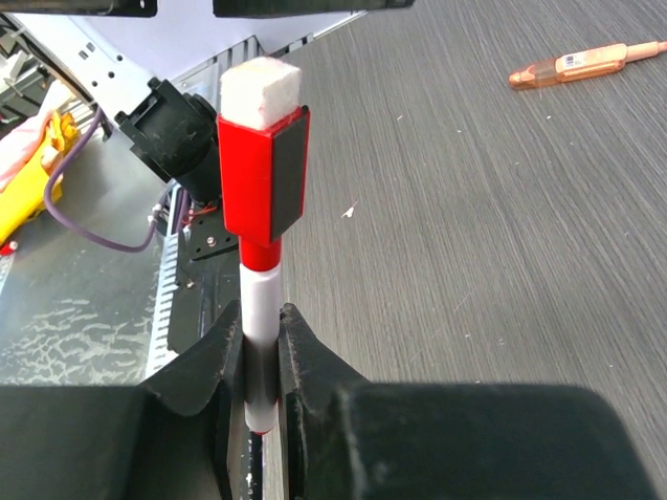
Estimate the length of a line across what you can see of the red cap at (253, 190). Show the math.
Real size ≈ 1.4 cm
Edges: (223, 193), (302, 187)
Apparent size = √((302 - 223)² + (193 - 187)²) = 79 px
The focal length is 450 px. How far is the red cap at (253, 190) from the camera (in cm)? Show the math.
Distance = focal length · real size / apparent size = 450 · 1.4 / 79 = 8.0 cm
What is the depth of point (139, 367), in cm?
47.7
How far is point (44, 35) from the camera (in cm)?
41.4
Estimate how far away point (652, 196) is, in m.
0.314
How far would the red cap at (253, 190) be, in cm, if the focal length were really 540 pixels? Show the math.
Distance = focal length · real size / apparent size = 540 · 1.4 / 79 = 9.6 cm
